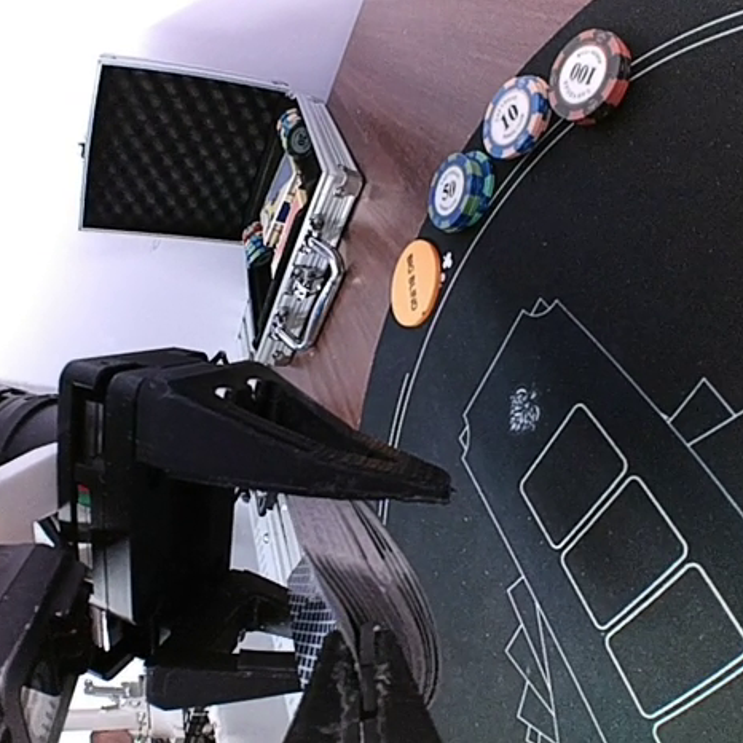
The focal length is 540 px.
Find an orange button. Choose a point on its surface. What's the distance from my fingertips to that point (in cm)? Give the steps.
Where the fingertips would meet: pixel (362, 652), depth ~ 9.2 cm
Orange button: pixel (418, 270), depth ~ 29.3 cm
Forward = object depth - fingertip depth = 29.3 - 9.2 = 20.1 cm
Right of the fingertips ~ 3.4 cm
Down from the fingertips ~ -10.5 cm
Total distance = sqrt(forward**2 + right**2 + down**2) = sqrt(20.1**2 + 3.4**2 + (-10.5)**2) = 22.9 cm
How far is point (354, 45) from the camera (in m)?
0.464
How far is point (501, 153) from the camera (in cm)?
22.0
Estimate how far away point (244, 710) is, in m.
0.546
